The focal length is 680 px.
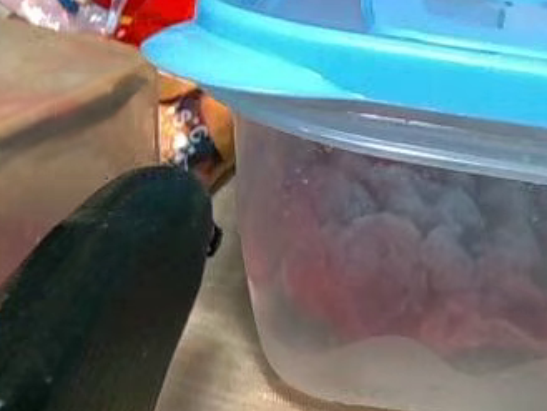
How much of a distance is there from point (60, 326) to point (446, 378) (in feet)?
0.321

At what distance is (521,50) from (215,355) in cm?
10.3

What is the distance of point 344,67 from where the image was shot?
0.308 ft

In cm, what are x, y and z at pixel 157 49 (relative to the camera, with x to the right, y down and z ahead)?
(-1.7, -2.4, 10.4)

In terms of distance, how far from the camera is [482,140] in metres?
0.092

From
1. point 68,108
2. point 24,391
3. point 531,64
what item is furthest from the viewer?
point 68,108

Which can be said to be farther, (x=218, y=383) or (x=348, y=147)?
(x=218, y=383)

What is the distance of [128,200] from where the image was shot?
88 millimetres

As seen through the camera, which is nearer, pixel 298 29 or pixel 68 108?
pixel 298 29

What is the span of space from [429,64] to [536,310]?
0.205 ft

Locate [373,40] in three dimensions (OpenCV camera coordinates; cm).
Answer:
(1.4, -2.3, 9.3)

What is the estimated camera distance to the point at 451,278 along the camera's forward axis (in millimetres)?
128

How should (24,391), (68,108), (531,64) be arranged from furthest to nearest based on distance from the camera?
(68,108), (531,64), (24,391)

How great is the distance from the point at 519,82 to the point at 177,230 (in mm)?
50

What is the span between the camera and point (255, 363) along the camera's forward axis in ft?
0.555

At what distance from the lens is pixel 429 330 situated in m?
0.135

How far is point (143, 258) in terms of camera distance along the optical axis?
0.080m

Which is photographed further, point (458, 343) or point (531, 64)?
point (458, 343)

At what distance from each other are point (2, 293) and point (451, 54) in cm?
6.1

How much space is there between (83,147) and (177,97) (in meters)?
0.085

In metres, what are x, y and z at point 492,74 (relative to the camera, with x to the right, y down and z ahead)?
(0.030, -0.018, 0.089)

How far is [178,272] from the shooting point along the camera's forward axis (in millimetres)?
95

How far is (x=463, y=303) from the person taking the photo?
0.428ft
